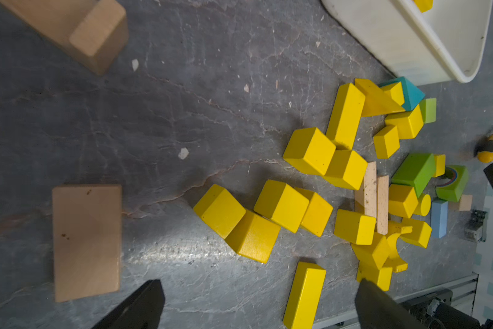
Q: If pixel rows were numbered from the bottom of the photo upward, which of the green block at (417, 169) or the yellow block at (298, 318) would sit on a higher-numbered row?
A: the green block
Q: If the aim is to nudge the yellow block at (298, 318) so it ends up further from the green block at (417, 169), should the gripper contact the yellow block at (298, 318) on its right or left side from the camera's perspective?
A: right
Q: If the yellow block at (298, 318) were in the middle of the frame, which direction, right or left, would the camera turn to put the green block at (417, 169) there instead?
A: right
Q: In top-left-origin pixel coordinates, would checking whether the y of the yellow block at (298, 318) exceeds the y of the green block at (417, 169) return true?
A: yes
